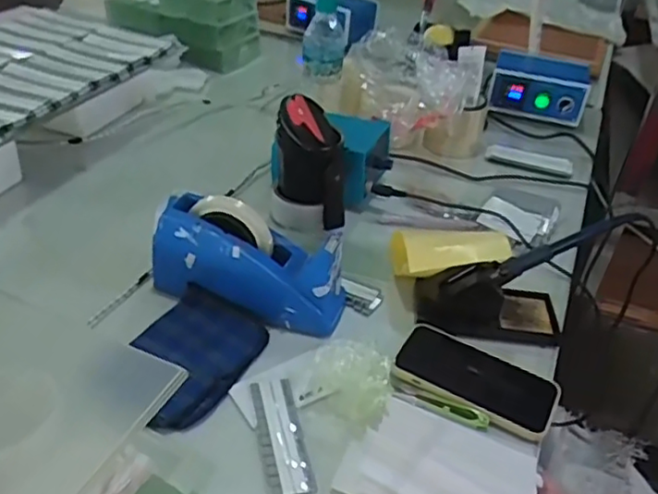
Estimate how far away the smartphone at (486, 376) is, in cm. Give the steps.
Edge pixels: (400, 348), (552, 415)
Real size across the view: about 17.2 cm
Apparent size = sqrt((552 - 400)^2 + (415 - 348)^2) = 166 px
Focal length: about 640 px
Distance from the camera = focal length * real size / apparent size = 640 * 17.2 / 166 = 66.3 cm
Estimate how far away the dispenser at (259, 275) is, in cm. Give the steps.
Edge pixels: (152, 238), (343, 290)
Real size across the view: about 21.7 cm
Apparent size = sqrt((343 - 152)^2 + (290 - 238)^2) = 198 px
Distance from the camera = focal length * real size / apparent size = 640 * 21.7 / 198 = 70.1 cm
